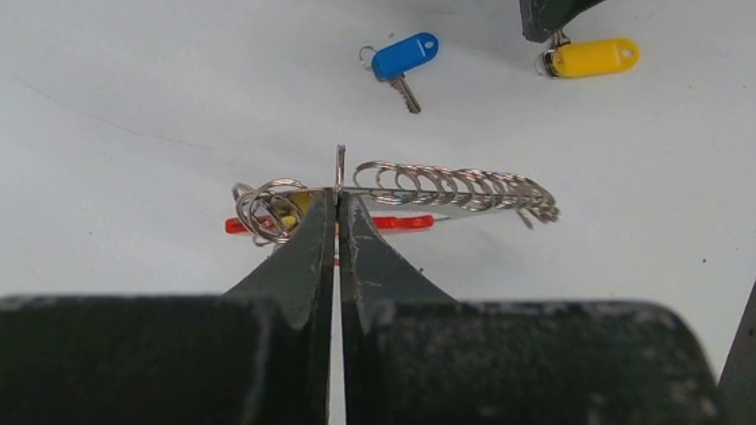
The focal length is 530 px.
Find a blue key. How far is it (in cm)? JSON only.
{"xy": [402, 55], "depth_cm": 36.7}
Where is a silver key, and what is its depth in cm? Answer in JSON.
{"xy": [397, 82], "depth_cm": 36.7}
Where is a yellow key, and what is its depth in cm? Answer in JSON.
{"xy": [604, 55], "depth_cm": 31.5}
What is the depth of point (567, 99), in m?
0.326
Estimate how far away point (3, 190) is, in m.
0.475
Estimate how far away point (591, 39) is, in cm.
33.0
